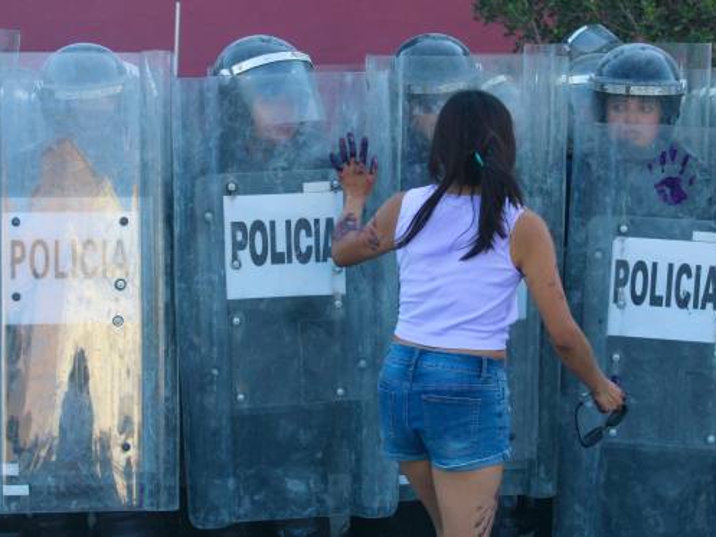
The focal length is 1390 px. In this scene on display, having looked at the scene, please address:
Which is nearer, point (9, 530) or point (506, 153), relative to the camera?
point (506, 153)

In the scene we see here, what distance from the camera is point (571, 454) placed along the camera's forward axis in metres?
4.68

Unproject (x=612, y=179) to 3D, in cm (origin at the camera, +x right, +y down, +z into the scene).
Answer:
(84, -30, 460)

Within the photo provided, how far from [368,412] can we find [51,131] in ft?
4.55

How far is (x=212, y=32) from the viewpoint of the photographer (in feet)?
32.0

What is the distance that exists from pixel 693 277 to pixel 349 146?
1.21 metres

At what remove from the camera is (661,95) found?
4.73 metres

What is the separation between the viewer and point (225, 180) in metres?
4.52

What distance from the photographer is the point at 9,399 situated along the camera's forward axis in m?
4.48

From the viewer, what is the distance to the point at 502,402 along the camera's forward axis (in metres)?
3.83

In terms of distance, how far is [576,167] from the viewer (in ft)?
15.2

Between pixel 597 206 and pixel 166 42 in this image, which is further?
pixel 166 42

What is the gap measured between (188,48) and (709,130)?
5.74 meters

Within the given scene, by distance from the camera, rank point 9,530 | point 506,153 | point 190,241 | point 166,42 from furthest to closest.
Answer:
point 166,42
point 9,530
point 190,241
point 506,153

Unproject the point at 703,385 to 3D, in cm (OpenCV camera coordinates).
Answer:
(114, 39, 460)

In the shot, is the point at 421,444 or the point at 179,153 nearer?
the point at 421,444

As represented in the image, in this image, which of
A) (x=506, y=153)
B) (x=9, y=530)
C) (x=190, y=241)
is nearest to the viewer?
(x=506, y=153)

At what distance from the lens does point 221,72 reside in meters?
4.75

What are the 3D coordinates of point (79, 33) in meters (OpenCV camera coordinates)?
(-1.94, -1.64, 9.70)

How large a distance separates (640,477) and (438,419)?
1199 mm

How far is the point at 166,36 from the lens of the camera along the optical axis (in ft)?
31.9

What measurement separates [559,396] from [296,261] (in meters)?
1.01

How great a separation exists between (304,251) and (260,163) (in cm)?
32
